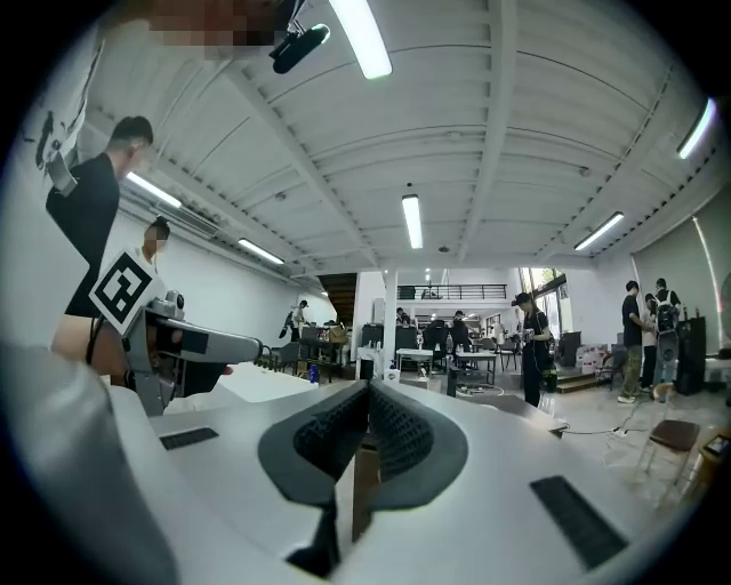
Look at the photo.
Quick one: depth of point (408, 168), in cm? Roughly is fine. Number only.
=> 180
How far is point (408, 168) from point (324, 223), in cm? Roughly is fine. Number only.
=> 182
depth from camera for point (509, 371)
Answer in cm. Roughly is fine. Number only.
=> 336
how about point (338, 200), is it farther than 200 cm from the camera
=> yes
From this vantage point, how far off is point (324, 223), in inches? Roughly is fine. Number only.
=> 120
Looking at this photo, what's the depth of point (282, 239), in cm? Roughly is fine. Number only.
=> 362
